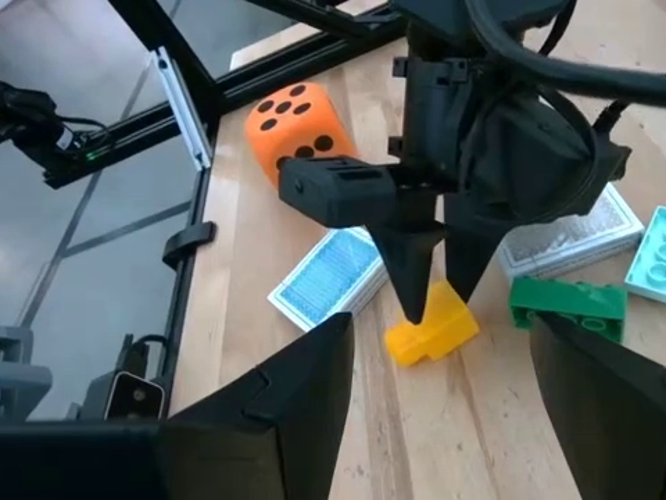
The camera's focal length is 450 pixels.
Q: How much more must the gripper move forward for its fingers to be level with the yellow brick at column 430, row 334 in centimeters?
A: 14.8 cm
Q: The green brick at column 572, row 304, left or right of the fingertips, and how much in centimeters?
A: 8.8 cm to the right
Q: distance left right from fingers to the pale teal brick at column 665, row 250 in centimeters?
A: 15.6 cm to the right
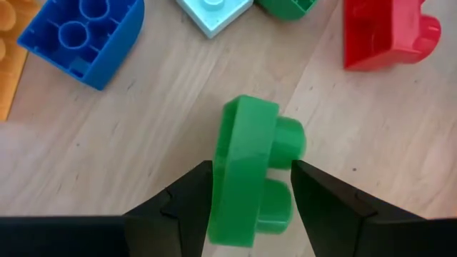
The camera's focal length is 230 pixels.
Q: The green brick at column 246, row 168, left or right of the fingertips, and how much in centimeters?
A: 0.3 cm to the left
